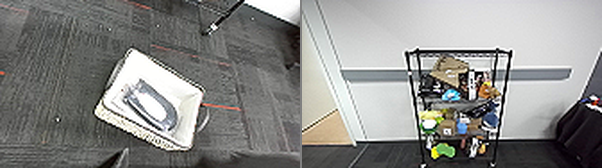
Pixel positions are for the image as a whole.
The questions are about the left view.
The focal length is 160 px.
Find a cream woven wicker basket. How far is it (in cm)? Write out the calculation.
Position in the image: (132, 131)
Edges: (108, 79), (195, 122)
Apparent size = sqrt((195 - 108)^2 + (122 - 79)^2) = 97 px
Actual size: about 39.1 cm
Depth = focal length * actual size / apparent size = 160 * 39.1 / 97 = 64.5 cm
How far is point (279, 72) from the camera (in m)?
1.384
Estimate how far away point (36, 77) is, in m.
0.652
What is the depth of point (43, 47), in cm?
70.6
